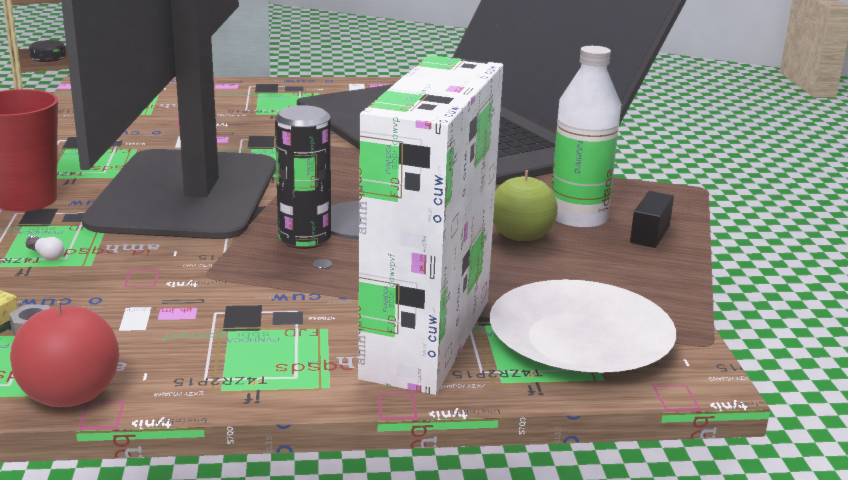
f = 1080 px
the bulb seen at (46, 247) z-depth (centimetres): 101.6
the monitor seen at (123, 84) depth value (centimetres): 93.8
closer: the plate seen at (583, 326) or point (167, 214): plate seen at (583, 326)
